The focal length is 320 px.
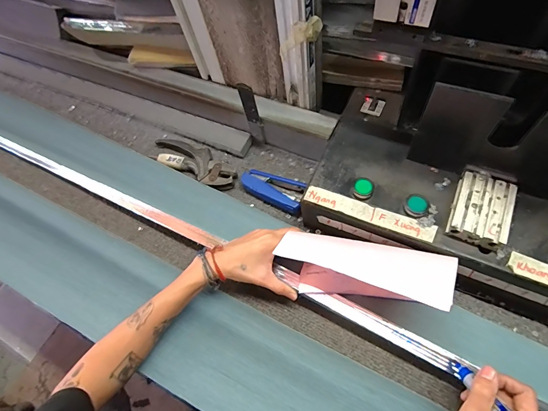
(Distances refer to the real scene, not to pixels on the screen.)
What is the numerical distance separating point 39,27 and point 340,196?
2.546 feet

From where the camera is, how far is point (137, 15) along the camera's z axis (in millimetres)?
554

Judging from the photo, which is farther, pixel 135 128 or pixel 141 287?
pixel 135 128

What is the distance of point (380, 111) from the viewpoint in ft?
1.633

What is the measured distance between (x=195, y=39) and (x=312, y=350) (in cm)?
49.0

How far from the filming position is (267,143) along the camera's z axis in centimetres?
58.7

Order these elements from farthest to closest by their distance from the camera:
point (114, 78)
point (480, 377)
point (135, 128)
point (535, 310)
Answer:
point (114, 78), point (135, 128), point (535, 310), point (480, 377)

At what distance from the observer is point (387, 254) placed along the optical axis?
0.385 meters

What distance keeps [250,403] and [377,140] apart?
38.3 cm

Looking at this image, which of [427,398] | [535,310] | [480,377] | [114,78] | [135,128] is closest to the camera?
[480,377]

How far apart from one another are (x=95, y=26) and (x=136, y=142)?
216mm

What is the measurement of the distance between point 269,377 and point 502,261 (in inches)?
12.01

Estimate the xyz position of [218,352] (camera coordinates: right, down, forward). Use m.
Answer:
(-0.071, 0.189, 0.417)

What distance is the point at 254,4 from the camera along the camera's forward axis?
0.401 metres

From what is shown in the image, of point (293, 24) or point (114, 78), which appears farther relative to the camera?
point (114, 78)

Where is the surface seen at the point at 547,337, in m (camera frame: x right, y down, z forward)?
(0.340, 0.164, 0.393)

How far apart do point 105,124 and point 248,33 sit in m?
0.401

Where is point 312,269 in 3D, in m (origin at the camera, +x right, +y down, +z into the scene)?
(0.052, 0.086, 0.433)

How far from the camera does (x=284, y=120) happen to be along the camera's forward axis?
514 mm

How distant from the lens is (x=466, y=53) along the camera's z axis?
0.313 meters

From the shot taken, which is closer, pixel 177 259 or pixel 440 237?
pixel 440 237

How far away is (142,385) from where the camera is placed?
1.415 metres

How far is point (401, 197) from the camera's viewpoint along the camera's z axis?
16.36 inches
